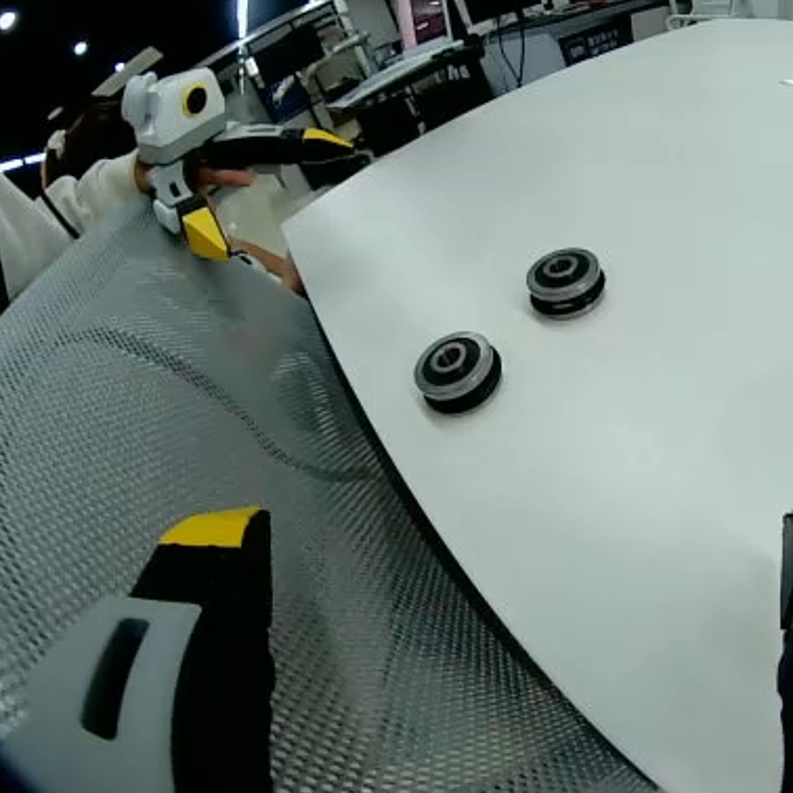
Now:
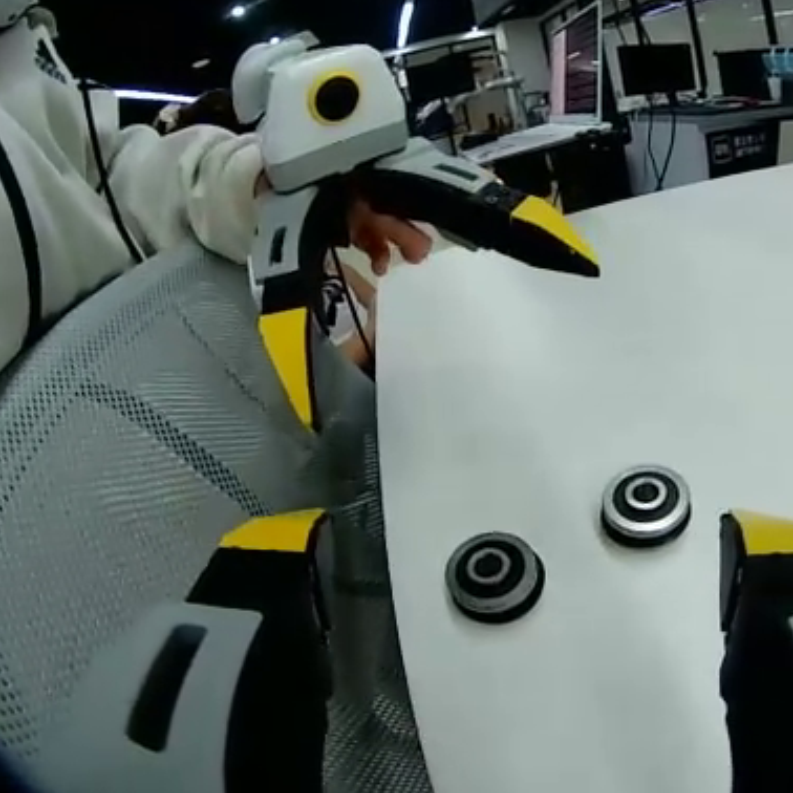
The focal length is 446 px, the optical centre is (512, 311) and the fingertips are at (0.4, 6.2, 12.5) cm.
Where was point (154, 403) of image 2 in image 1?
[130, 332]
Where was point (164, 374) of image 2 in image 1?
[131, 310]
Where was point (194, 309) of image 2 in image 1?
[137, 258]
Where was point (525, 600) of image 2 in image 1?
[488, 376]
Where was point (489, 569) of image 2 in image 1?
[450, 359]
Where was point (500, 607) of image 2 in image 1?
[467, 387]
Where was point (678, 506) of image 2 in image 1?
[590, 271]
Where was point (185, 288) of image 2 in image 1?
[126, 244]
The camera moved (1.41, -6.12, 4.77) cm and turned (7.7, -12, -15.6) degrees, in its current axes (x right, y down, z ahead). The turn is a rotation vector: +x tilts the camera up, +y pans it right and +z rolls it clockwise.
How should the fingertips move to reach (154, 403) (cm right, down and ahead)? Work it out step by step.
Match in image 1: (130, 332)
Lens distortion: noticeable, but triangulation still works here
Without the rotation = (130, 332) rotated by (-7.7, 12, 15.6) degrees = (268, 307)
Disparity in x = 268 - 154 = 114 px
Pixels from centre = 268 - 512 = -244 px
Depth = (focal length * move right - pixels from centre * move ahead) / disparity = (446 * 1.41 - (-244) * 4.77) / 114 = (628.86 - (-1163.88)) / 114 = 1792.74 / 114 = 15.7 cm
Right of the camera ~ -16.9 cm
Down from the camera ~ 4.4 cm
Offset = (right, down, depth) - fingertips = (-16.9, 4.4, 15.7) - (0.4, 6.2, 12.5) = (-17.3, -1.8, 3.2) cm
Would closing now pinch that exact spot? no
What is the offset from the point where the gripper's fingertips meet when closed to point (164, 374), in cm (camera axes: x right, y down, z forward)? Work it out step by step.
Match in image 1: (131, 310)
Lens distortion: too large to triangulate
Depth ~ 18.3 cm
Right of the camera ~ -18.6 cm
Down from the camera ~ 3.4 cm
Offset = (right, down, depth) - fingertips = (-18.6, 3.4, 18.3) - (0.4, 6.2, 12.5) = (-19.0, -2.8, 5.8) cm
Would closing now pinch that exact spot? no
